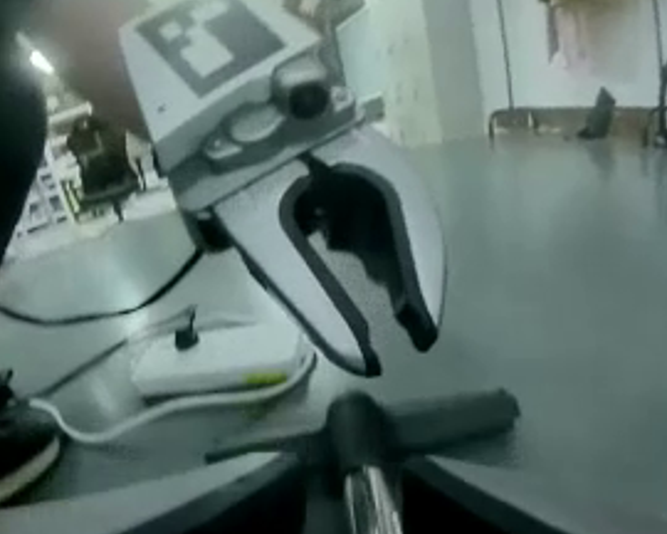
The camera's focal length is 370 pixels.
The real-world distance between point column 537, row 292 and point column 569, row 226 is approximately 302 millimeters.
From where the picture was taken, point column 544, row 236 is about 688 millimeters away.
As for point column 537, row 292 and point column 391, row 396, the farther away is point column 537, row 292.
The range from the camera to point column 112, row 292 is 857 millimeters.
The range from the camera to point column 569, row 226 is 707 millimeters.
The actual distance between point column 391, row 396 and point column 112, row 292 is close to 772 millimeters.
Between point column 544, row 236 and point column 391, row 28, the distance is 2850 millimeters.
